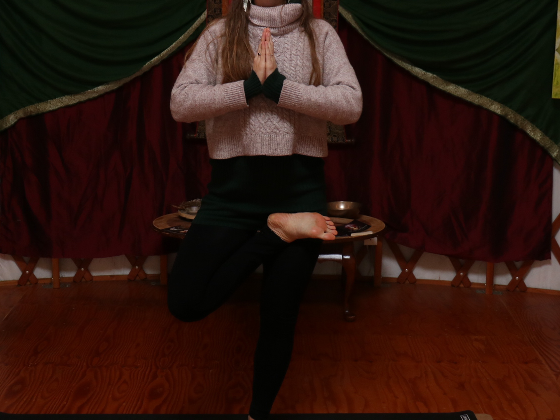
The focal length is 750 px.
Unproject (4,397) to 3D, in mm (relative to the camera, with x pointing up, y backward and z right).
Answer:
(-588, -2314, -864)

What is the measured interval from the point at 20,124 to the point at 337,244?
1.55 metres

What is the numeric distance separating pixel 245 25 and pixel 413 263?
208cm

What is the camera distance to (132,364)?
2605mm

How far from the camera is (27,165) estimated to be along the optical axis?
339 cm

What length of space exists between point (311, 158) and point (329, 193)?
1.66 m

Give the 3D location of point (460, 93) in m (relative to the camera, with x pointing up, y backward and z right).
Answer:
(0.53, -3.39, 0.81)

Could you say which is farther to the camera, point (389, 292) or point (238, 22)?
point (389, 292)

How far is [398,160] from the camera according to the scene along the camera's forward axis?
138 inches

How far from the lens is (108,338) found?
2.85 m

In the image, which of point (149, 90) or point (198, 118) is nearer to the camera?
point (198, 118)

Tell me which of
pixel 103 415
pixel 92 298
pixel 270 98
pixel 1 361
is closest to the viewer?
pixel 270 98

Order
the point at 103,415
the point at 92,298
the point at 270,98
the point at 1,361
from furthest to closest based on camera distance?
the point at 92,298 > the point at 1,361 > the point at 103,415 > the point at 270,98

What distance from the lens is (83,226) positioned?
346 cm

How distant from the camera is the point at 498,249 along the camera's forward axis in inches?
138

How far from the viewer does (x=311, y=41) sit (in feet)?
5.98

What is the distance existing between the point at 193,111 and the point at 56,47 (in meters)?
1.83

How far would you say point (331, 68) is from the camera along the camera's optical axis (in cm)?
184

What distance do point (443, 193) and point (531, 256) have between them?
0.49 metres

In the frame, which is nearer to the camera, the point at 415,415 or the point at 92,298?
the point at 415,415

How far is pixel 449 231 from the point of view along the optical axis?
11.6 ft

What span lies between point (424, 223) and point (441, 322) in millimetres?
583

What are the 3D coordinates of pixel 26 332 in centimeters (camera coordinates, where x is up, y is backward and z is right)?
(-48, -289, -99)
